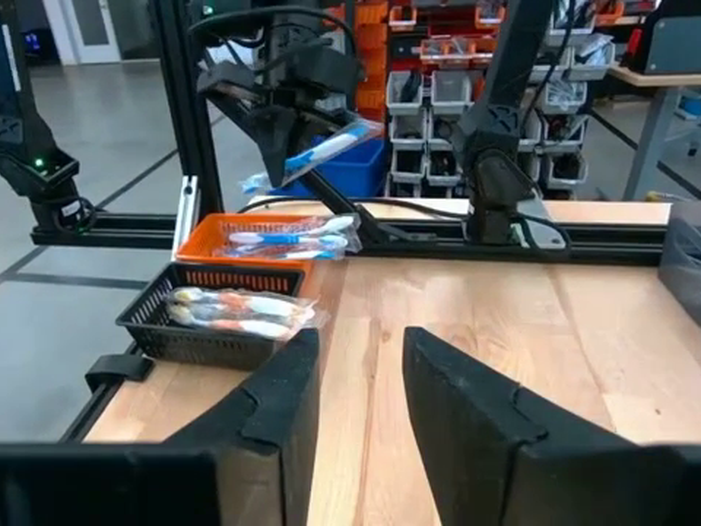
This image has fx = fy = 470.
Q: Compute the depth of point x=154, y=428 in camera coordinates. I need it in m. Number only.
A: 0.38
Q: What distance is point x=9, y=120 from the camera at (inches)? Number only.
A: 22
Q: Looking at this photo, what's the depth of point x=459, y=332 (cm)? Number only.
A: 48
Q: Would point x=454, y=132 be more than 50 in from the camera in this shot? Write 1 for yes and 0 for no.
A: 0
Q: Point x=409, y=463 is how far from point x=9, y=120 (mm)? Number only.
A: 620
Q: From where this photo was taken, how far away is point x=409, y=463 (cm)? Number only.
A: 35
